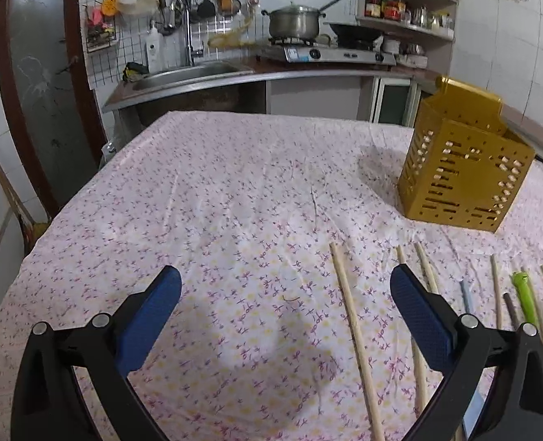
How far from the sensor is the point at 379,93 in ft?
3.671

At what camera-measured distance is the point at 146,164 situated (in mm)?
351

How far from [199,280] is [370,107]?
128.5 centimetres

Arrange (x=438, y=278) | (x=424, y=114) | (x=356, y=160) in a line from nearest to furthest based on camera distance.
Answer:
(x=438, y=278) < (x=424, y=114) < (x=356, y=160)

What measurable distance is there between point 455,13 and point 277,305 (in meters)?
2.123

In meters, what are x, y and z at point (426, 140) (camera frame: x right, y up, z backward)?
(0.171, 0.085, -0.232)

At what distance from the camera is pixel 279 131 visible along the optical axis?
0.432 meters

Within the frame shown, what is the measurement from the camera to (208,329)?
184 mm

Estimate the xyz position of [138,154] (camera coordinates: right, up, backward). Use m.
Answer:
(-0.224, 0.105, -0.370)

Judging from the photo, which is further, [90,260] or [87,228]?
[87,228]

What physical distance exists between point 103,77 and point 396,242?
1.494 metres

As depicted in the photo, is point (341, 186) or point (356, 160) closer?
point (341, 186)

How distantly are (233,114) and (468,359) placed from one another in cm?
54.0

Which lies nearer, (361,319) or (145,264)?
(361,319)

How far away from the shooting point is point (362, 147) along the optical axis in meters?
0.395

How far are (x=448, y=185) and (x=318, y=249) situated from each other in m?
0.166

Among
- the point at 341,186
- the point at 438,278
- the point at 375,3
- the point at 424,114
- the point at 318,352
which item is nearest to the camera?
the point at 318,352

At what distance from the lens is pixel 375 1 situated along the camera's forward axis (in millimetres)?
1151

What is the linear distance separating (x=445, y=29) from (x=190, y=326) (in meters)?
2.076

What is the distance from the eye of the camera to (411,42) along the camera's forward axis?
137.9 centimetres

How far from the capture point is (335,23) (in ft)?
3.392

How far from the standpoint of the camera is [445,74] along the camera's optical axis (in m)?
1.322

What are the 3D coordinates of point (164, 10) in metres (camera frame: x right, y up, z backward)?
(-0.550, 1.008, -0.839)
